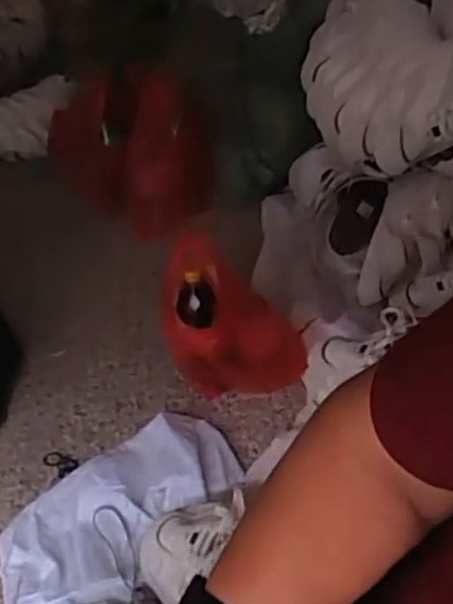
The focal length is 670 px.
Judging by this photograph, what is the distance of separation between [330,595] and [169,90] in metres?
1.071

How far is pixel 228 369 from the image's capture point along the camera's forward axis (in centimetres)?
104.2

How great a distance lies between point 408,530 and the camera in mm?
352

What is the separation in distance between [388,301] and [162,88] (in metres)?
0.555

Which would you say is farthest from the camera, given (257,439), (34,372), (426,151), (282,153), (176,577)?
(282,153)

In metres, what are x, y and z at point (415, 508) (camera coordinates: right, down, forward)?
(0.103, 0.112, 0.352)

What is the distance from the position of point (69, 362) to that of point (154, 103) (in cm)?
49.4

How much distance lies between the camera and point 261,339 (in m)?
1.020

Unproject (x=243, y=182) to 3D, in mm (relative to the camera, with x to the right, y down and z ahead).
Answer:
(35, -233, 1360)

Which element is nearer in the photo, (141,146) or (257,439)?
(257,439)

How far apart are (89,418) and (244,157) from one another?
586 mm

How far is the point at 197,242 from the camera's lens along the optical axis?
4.530 ft

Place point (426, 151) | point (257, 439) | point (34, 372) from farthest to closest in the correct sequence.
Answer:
point (34, 372) > point (257, 439) > point (426, 151)

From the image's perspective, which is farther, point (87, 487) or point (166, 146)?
point (166, 146)

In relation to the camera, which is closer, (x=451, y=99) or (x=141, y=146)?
(x=451, y=99)

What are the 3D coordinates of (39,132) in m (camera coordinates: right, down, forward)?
(-0.432, -0.388, 1.643)

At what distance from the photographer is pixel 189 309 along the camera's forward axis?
1.025m

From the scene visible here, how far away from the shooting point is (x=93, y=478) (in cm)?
98.8

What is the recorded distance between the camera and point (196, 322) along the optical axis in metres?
0.989

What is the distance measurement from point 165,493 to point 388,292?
489mm

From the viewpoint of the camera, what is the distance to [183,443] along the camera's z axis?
1.004 meters

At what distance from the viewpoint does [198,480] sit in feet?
3.183

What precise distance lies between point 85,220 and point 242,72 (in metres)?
0.399
